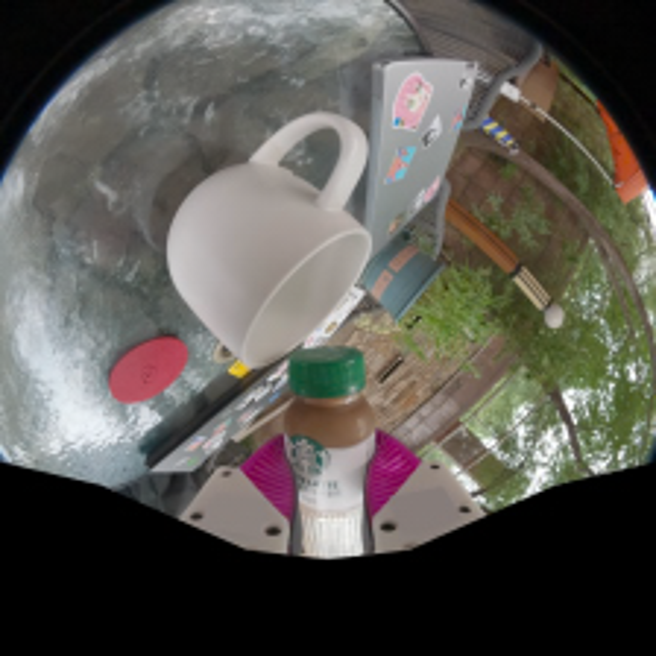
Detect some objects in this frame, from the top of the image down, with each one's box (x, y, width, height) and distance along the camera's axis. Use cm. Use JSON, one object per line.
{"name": "white mug", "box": [167, 111, 205, 258], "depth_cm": 9.4}
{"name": "orange object", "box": [445, 199, 73, 76], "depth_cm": 194.5}
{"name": "blue-gray plant pot", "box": [360, 234, 85, 88], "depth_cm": 40.9}
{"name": "red round coaster", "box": [108, 337, 79, 67], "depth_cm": 17.7}

